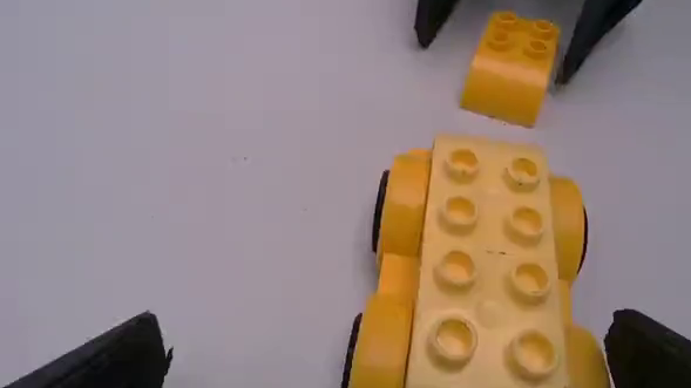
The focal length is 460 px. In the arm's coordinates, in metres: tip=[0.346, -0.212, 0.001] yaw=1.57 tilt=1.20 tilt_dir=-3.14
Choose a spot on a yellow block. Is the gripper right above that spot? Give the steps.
Yellow block: pixel (514, 58)
Where the gripper would land: (388, 348)
Offset right in the image ≈ 0.054 m
Offset up in the image ≈ 0.125 m
Image right, in the arm's axes = (cos(yaw), sin(yaw)) = (cos(1.57), sin(1.57)) = (0.001, 1.000)
Image up, in the arm's axes = (-sin(yaw), cos(yaw)) = (-1.000, 0.001)
Move = offset right × image right + offset up × image up = 0.054 × (0.001, 1.000) + 0.125 × (-1.000, 0.001) = (-0.125, 0.054) m
Goal = tip + move = (0.346, -0.212) + (-0.125, 0.054) = (0.221, -0.158) m
Distance to move = √((-0.125)² + 0.054²) = 0.136 m
Lined up (within 0.02 m)? 0.136 ≥ 0.02, so no
